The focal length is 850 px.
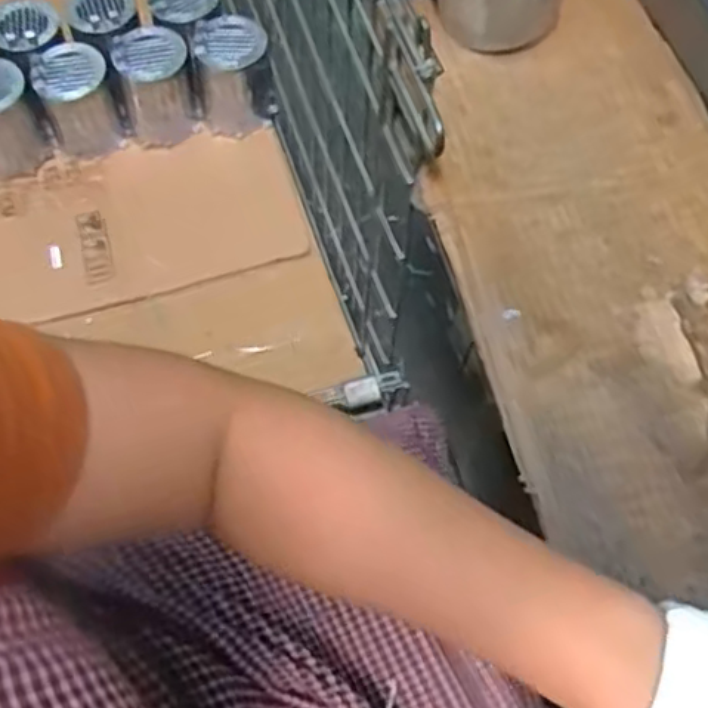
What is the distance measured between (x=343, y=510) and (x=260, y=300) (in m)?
0.650

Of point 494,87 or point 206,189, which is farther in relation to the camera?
point 206,189

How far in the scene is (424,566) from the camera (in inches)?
14.20

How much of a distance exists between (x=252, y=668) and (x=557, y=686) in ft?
0.803

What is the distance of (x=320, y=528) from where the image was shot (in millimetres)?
358

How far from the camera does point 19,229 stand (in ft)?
3.276

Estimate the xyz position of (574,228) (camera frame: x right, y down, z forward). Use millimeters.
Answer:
(139, -81, 557)

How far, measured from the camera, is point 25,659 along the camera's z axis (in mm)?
270

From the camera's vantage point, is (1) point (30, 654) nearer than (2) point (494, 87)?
Yes

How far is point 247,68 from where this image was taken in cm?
98.6

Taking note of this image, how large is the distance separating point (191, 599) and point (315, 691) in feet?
0.329

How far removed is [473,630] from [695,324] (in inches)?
10.46

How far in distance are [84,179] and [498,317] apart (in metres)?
0.685

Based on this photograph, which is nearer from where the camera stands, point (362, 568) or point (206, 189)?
point (362, 568)

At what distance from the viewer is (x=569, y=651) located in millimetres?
344

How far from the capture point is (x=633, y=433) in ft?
1.629

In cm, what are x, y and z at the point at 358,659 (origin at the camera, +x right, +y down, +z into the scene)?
(0.1, 21.7, 60.7)

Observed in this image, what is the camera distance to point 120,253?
3.285 ft

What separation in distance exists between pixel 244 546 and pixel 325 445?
5.5 centimetres

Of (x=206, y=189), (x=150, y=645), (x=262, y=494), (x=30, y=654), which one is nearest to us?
(x=30, y=654)

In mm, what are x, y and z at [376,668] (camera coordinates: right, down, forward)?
(14, 224, 609)

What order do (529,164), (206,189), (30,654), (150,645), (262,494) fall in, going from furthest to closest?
(206,189), (529,164), (150,645), (262,494), (30,654)

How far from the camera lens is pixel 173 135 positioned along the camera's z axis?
1.044 metres
